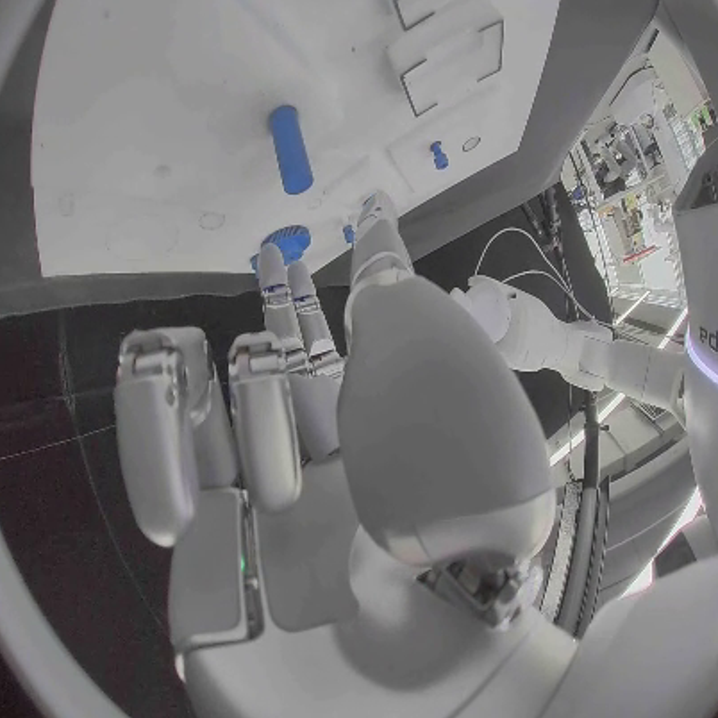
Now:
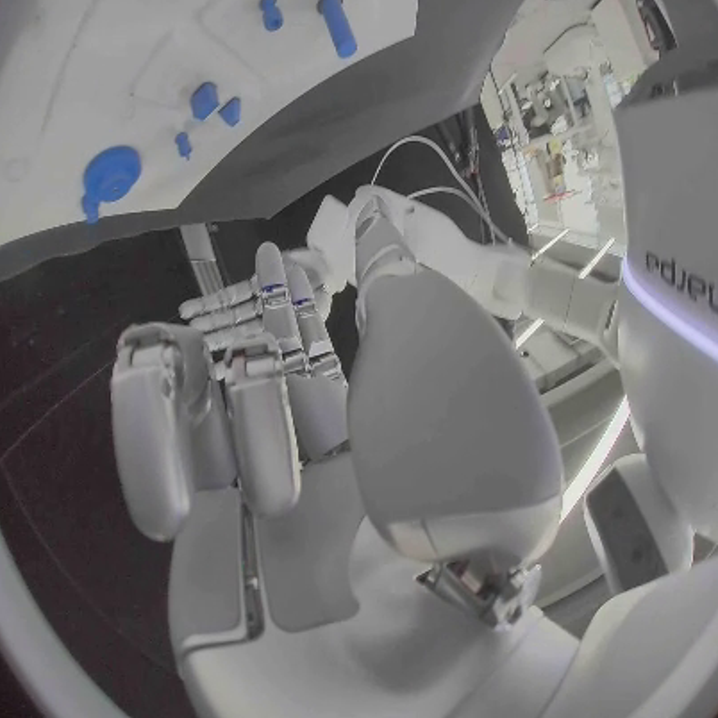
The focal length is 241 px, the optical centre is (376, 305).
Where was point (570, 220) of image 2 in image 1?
[651, 280]
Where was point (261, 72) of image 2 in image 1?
[412, 186]
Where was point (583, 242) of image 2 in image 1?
[664, 301]
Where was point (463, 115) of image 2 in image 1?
[545, 194]
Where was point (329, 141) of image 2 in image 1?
[437, 228]
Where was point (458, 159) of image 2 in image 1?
[541, 236]
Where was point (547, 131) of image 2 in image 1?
[621, 186]
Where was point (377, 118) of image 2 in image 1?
[477, 208]
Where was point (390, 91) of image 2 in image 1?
[491, 189]
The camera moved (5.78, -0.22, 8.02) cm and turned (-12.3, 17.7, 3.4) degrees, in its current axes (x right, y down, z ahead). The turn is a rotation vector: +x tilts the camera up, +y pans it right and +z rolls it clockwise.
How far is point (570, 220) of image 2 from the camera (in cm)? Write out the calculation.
Same point in image 1: (651, 280)
Lens distortion: too large to triangulate
Depth ≈ 318.1 cm
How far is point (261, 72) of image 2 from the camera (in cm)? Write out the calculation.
Same point in image 1: (412, 186)
Lens distortion: too large to triangulate
Depth ≈ 16.8 cm
